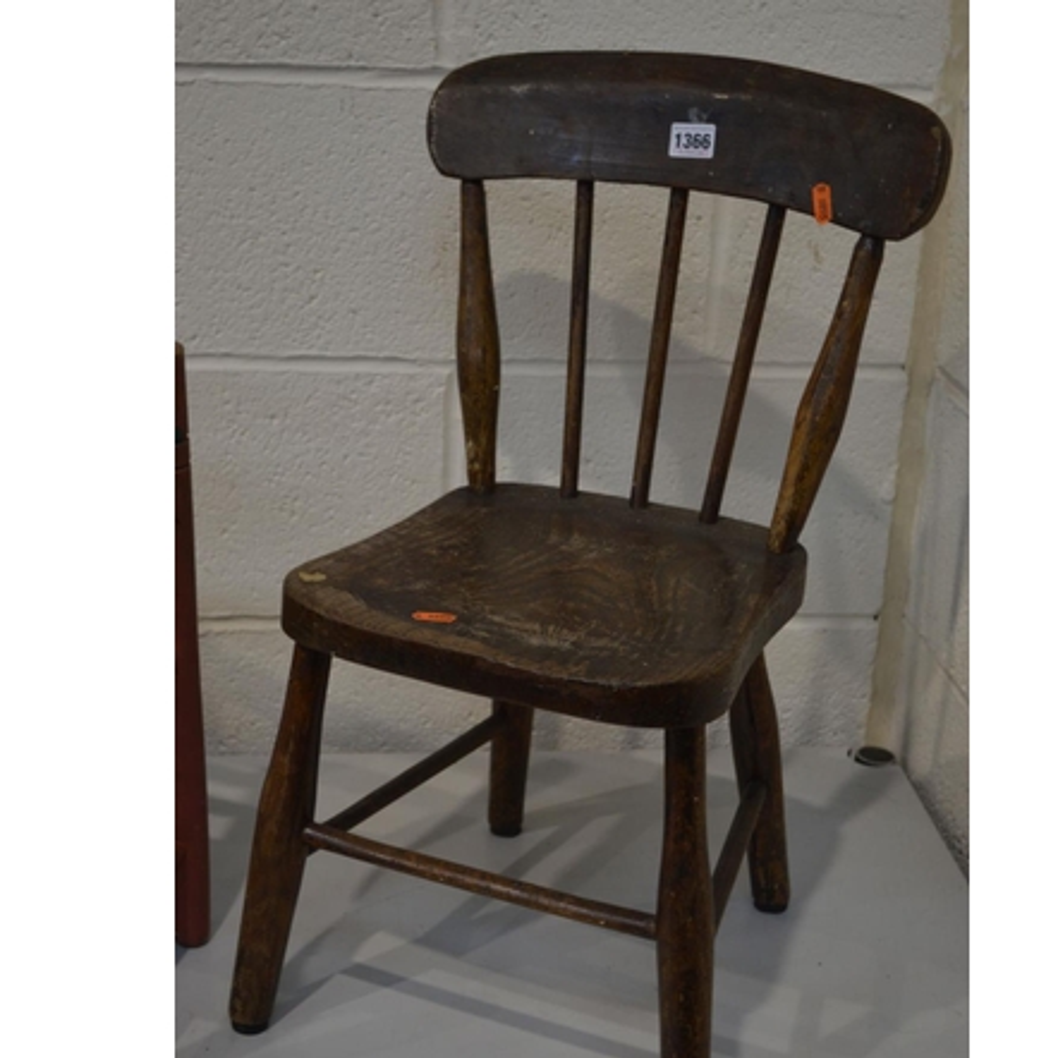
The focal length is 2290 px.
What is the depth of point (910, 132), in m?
1.515
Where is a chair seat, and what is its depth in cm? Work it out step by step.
Position in the image: (556, 602)
Opposite edges: (288, 592), (791, 616)
Size in pixels = √((791 - 288)² + (616 - 592)²) = 504 px
True size ≈ 33.0 cm
Distance = focal length · true size / size in pixels = 2290 · 33.0 / 504 = 149.9 cm
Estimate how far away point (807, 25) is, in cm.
181.3
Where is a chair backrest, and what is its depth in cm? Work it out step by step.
Position in the image: (683, 154)
Opposite edges: (439, 168), (922, 226)
Size in pixels = √((922 - 439)² + (226 - 168)²) = 486 px
True size ≈ 33.7 cm
Distance = focal length · true size / size in pixels = 2290 · 33.7 / 486 = 158.8 cm
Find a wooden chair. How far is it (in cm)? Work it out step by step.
Position in the image: (594, 551)
Opposite edges: (499, 896), (728, 63)
Size in pixels = √((728 - 499)² + (896 - 63)²) = 864 px
True size ≈ 58.5 cm
Distance = focal length · true size / size in pixels = 2290 · 58.5 / 864 = 155.1 cm
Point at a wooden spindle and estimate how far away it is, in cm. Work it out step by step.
Position in the image: (659, 345)
Opposite edges: (637, 506), (680, 187)
Size in pixels = √((680 - 637)² + (506 - 187)²) = 322 px
True size ≈ 23.0 cm
Distance = focal length · true size / size in pixels = 2290 · 23.0 / 322 = 163.6 cm
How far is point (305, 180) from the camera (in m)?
1.835
